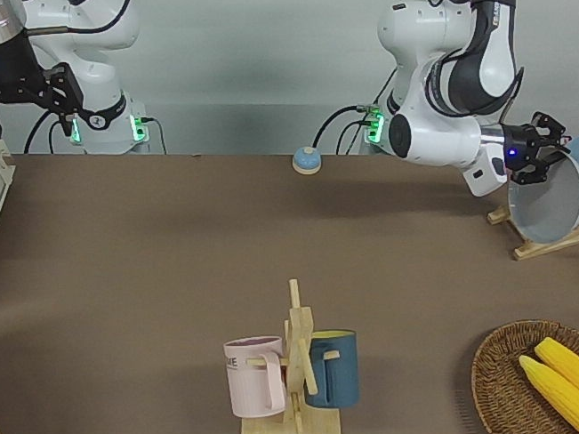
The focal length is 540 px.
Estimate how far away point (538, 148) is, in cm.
97.2
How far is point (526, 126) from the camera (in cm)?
96.1
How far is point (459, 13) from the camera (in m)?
1.137
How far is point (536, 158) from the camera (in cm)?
97.5
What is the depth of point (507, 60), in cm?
79.0
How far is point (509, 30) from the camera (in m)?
0.795
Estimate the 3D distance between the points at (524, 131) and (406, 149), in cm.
23.6
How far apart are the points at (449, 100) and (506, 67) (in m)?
0.089
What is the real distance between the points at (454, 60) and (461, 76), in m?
0.045
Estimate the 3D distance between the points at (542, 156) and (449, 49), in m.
0.365
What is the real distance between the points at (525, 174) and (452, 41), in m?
0.370
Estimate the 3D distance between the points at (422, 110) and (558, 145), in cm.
29.6
